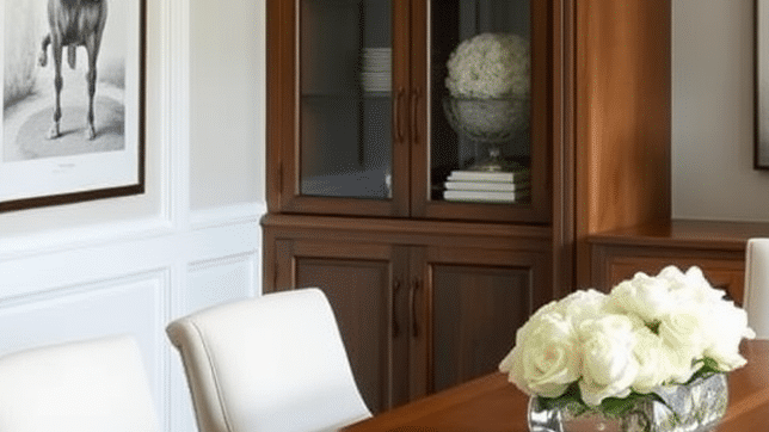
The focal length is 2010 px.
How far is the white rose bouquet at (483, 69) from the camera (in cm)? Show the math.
Opposite edges: (446, 65), (530, 65)
True size ≈ 22.8 cm
Size in pixels = 530 − 446 = 84 px
Depth = focal length × true size / size in pixels = 2010 × 22.8 / 84 = 545.6 cm
